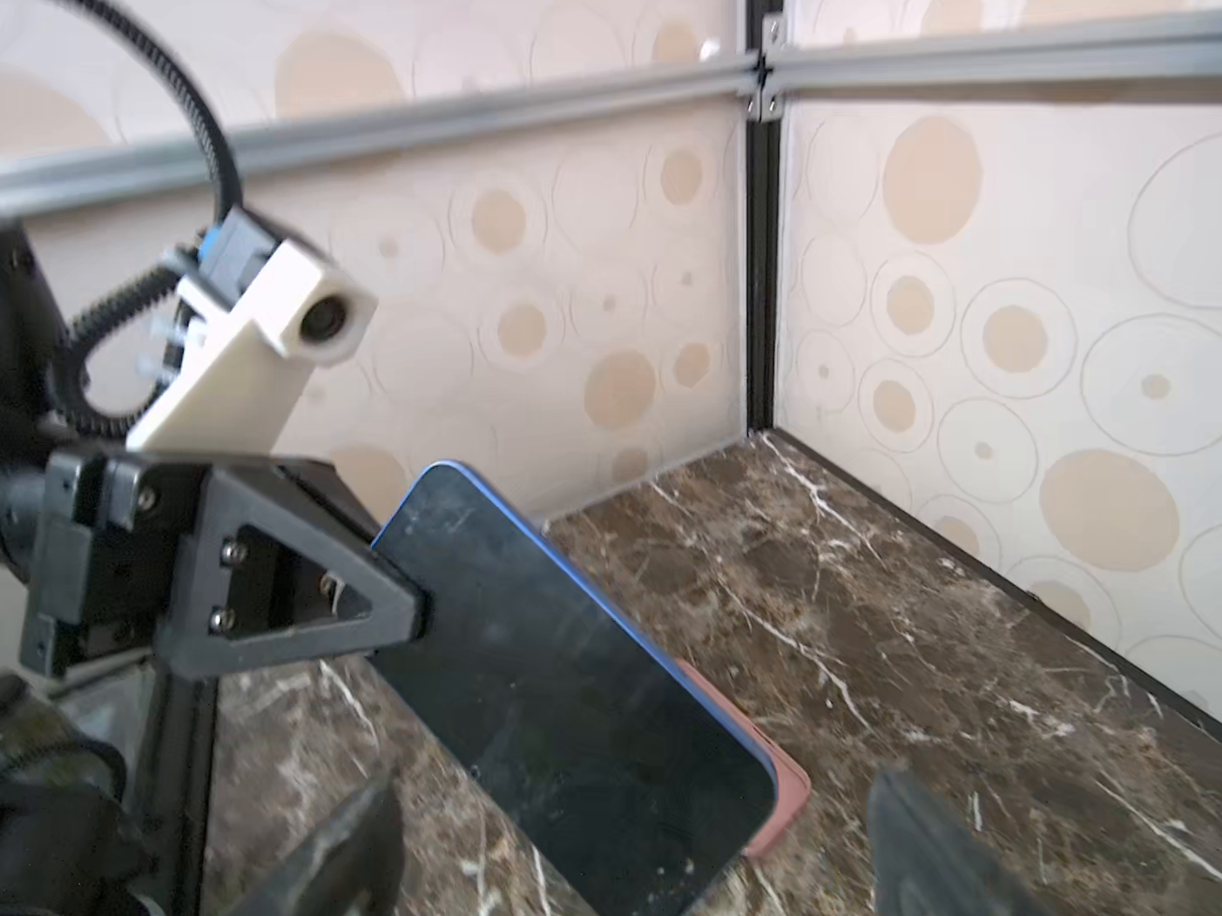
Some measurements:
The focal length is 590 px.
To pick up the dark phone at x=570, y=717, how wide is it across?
2.8 inches

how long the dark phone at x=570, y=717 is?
5.6 inches

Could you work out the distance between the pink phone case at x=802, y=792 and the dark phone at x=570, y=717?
13.2 inches

